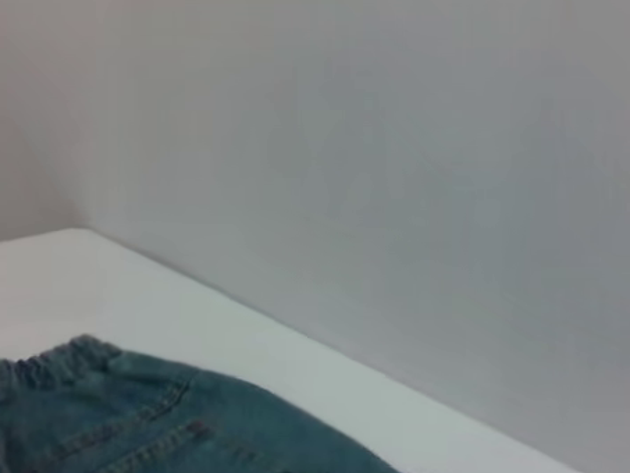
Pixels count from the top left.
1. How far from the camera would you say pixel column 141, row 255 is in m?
0.830 metres
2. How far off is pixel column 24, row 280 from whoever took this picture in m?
0.789 metres
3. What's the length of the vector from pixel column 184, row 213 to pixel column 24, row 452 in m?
0.282 metres
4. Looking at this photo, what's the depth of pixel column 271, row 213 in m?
0.642 metres
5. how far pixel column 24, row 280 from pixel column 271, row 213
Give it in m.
0.279 metres
